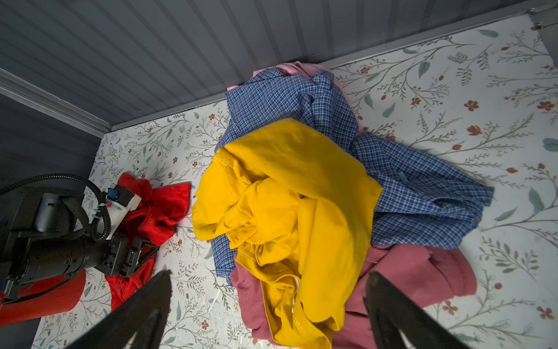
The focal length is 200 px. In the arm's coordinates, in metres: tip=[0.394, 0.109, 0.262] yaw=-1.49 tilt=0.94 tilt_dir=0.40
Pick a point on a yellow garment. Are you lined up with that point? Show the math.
Yellow garment: at (287, 159)
Where the gripper would land, going straight down: (313, 270)
Gap right in the picture: about -0.013 m
Gap up in the picture: about 0.106 m
Picture right, in the arm's axes = (cos(yaw), sin(yaw)) = (cos(-1.49), sin(-1.49)) = (0.081, -0.997)
Picture up, in the arm's axes = (-sin(yaw), cos(yaw)) = (0.997, 0.081)
Move = gap right * picture right + gap up * picture up = -0.013 * (0.081, -0.997) + 0.106 * (0.997, 0.081) = (0.105, 0.022) m
Goal = tip + move = (0.394, 0.109) + (0.105, 0.022) = (0.499, 0.131) m
Length of the move = sqrt(0.105^2 + 0.022^2) = 0.107 m
Lined up (within 0.02 m)? 0.107 >= 0.02, so no
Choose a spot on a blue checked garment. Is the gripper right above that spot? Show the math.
Blue checked garment: at (433, 201)
Where the gripper would land, going straight down: (313, 270)
Gap right in the picture: about 0.137 m
Gap up in the picture: about 0.068 m
Picture right, in the arm's axes = (cos(yaw), sin(yaw)) = (cos(-1.49), sin(-1.49)) = (0.081, -0.997)
Picture up, in the arm's axes = (-sin(yaw), cos(yaw)) = (0.997, 0.081)
Move = gap right * picture right + gap up * picture up = 0.137 * (0.081, -0.997) + 0.068 * (0.997, 0.081) = (0.079, -0.131) m
Goal = tip + move = (0.394, 0.109) + (0.079, -0.131) = (0.473, -0.022) m
Length of the move = sqrt(0.079^2 + (-0.131)^2) = 0.153 m
Lined up (within 0.02 m)? 0.153 >= 0.02, so no
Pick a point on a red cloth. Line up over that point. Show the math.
Red cloth: at (161, 210)
Where the gripper would land, going straight down: (313, 270)
Gap right in the picture: about -0.356 m
Gap up in the picture: about 0.109 m
Picture right, in the arm's axes = (cos(yaw), sin(yaw)) = (cos(-1.49), sin(-1.49)) = (0.081, -0.997)
Picture up, in the arm's axes = (-sin(yaw), cos(yaw)) = (0.997, 0.081)
Move = gap right * picture right + gap up * picture up = -0.356 * (0.081, -0.997) + 0.109 * (0.997, 0.081) = (0.080, 0.364) m
Goal = tip + move = (0.394, 0.109) + (0.080, 0.364) = (0.474, 0.473) m
Length of the move = sqrt(0.080^2 + 0.364^2) = 0.373 m
Already lined up (within 0.02 m)? 0.373 >= 0.02, so no
